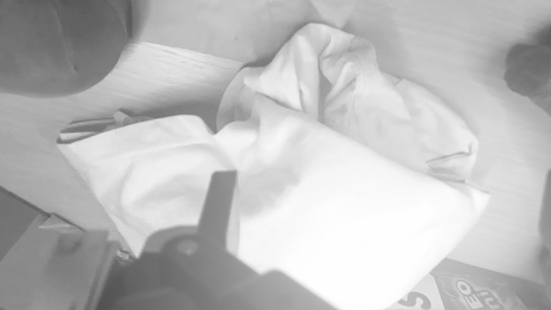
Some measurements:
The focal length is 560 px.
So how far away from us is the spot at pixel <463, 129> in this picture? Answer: approx. 0.341 meters
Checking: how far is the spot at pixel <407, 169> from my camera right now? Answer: approx. 0.304 meters
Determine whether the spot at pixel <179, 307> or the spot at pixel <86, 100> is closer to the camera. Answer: the spot at pixel <179, 307>
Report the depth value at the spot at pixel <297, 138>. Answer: approx. 0.297 meters
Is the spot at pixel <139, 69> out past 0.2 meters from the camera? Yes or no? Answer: yes
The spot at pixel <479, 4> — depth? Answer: approx. 0.313 meters
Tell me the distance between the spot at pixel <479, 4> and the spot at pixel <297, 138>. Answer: approx. 0.131 meters
